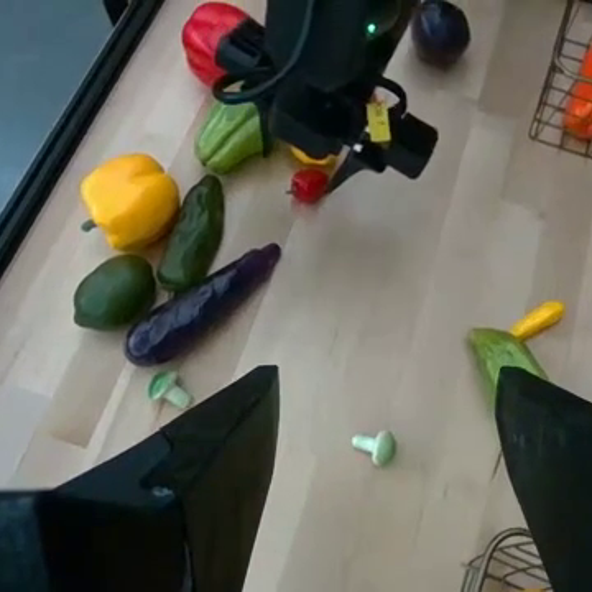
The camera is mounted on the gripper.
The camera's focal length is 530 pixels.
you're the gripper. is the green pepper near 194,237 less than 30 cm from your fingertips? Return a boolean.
False
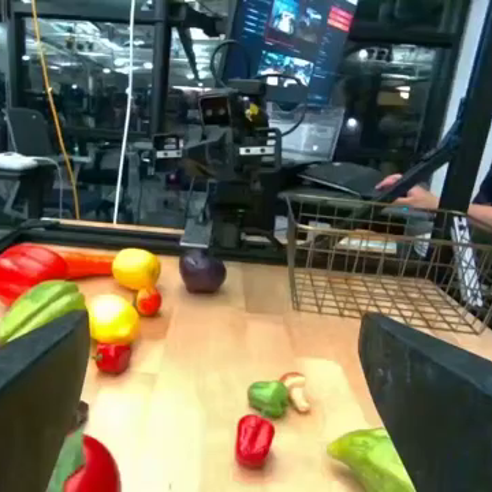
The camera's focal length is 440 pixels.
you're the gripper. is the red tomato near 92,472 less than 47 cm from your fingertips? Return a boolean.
True
